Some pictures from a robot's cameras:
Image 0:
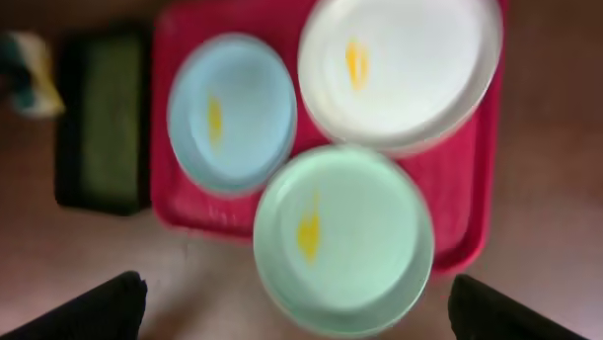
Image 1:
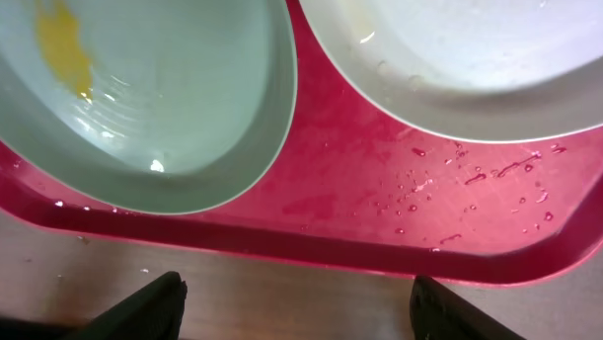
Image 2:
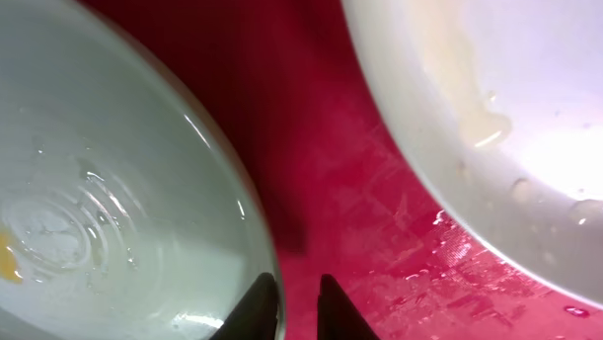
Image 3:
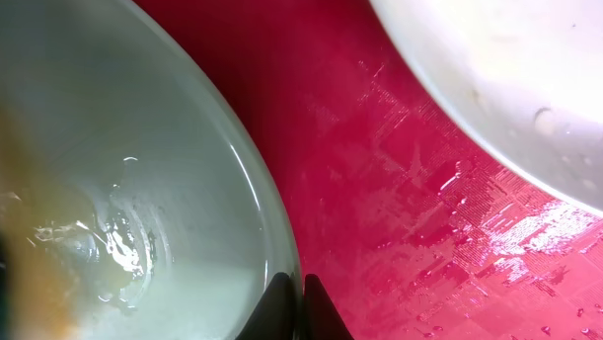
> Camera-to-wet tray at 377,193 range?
roughly 3.7in
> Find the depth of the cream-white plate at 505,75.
roughly 2.9in
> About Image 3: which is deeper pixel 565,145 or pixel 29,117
pixel 29,117
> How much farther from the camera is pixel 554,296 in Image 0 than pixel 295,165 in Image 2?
7.5in
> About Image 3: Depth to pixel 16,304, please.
roughly 4.9in
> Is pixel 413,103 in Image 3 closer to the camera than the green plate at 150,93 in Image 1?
yes
